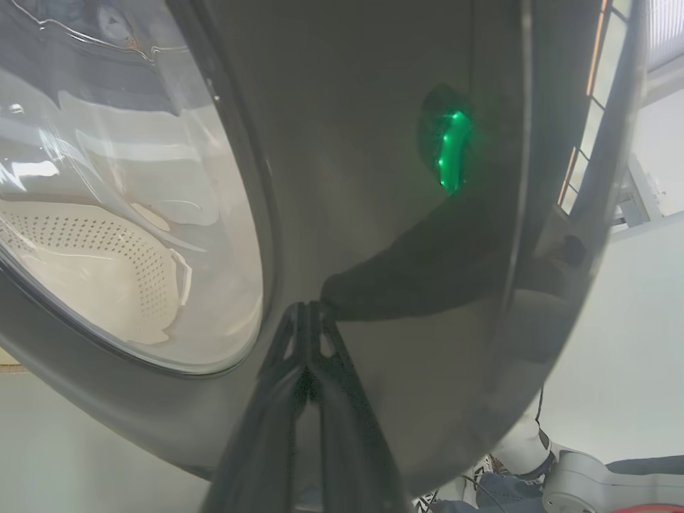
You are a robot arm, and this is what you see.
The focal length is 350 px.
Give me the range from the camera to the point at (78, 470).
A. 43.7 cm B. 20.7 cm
A

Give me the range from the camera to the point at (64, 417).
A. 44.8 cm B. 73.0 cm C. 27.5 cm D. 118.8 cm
A

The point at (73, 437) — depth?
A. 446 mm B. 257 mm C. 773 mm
A

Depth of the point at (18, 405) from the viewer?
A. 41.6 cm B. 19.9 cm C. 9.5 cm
A

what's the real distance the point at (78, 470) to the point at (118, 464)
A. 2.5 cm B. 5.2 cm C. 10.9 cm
B

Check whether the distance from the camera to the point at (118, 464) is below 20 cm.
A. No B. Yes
A

